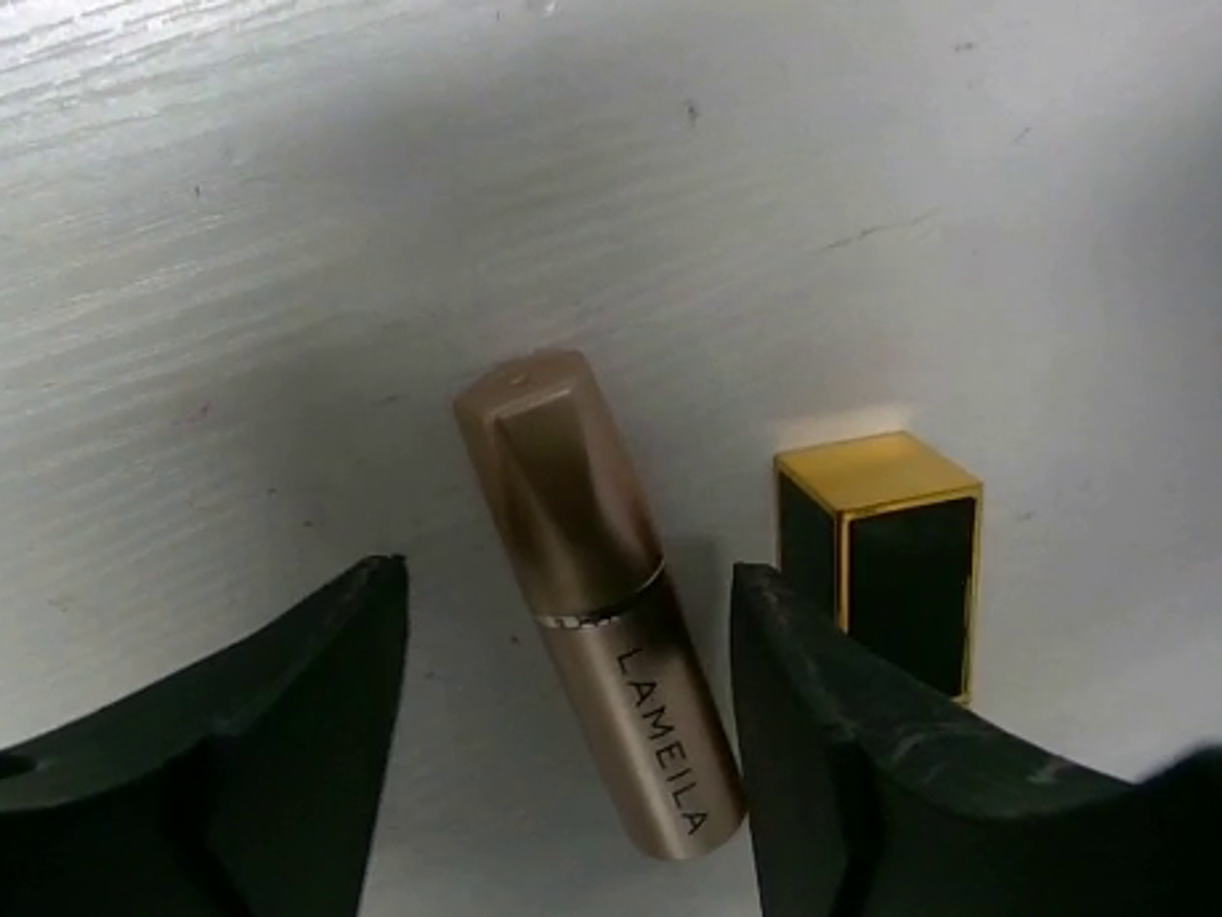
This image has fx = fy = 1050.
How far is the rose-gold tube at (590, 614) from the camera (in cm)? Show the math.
Actual span ≈ 1.9 cm
Endpoints: (542, 634), (668, 584)
Span in pixels = sqrt((668 - 542)^2 + (634 - 584)^2) = 136 px
Depth = focal length * actual span / span in pixels = 1050 * 1.9 / 136 = 14.7 cm
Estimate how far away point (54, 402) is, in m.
0.132
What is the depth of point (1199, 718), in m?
0.206
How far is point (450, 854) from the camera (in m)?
0.172
